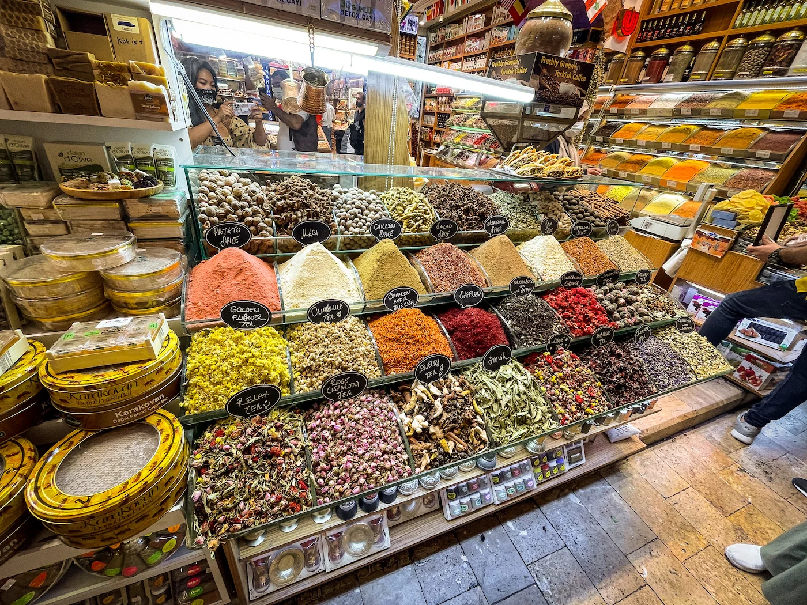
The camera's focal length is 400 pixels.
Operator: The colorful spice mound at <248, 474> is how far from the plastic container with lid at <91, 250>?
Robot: 20.7 inches
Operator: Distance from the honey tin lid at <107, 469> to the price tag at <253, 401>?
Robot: 9.8 inches
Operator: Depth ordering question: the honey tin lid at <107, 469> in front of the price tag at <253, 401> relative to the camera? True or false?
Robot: true
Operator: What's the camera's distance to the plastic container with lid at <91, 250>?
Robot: 30.3 inches
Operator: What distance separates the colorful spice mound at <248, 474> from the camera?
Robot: 31.2 inches
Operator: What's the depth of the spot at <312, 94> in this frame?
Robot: 34.9 inches
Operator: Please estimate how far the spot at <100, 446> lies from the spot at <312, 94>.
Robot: 31.6 inches
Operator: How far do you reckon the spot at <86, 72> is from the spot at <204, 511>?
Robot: 35.7 inches
